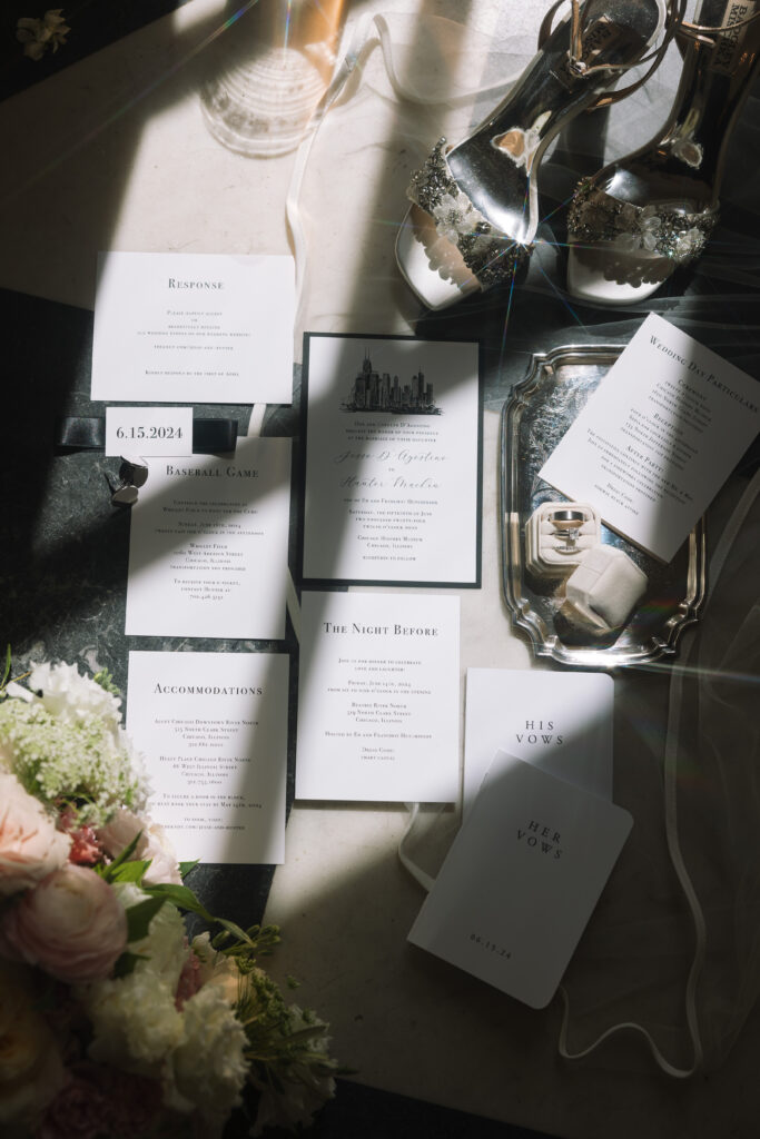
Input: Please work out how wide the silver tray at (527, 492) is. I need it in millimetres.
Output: I'd put it at 139 millimetres.
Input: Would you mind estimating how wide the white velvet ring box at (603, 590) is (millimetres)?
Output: Just about 47 millimetres.
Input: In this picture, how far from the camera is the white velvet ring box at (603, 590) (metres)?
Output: Approximately 0.719 metres.
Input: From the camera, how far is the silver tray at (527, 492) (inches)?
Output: About 29.1 inches.
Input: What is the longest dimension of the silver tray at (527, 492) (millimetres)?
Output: About 221 millimetres.
